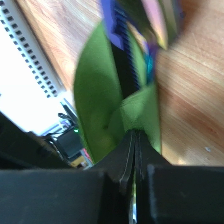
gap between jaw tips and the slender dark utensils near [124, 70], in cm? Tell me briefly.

Around 5.6 cm to the slender dark utensils near [124, 70].

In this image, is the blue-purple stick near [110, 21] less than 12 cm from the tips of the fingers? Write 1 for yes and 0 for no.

1

